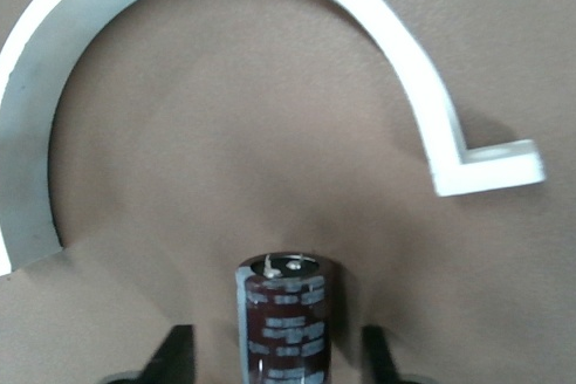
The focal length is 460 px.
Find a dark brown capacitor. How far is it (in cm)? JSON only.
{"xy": [286, 334], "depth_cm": 13.3}
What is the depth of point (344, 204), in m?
0.149
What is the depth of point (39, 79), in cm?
15.6
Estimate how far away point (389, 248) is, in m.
0.148
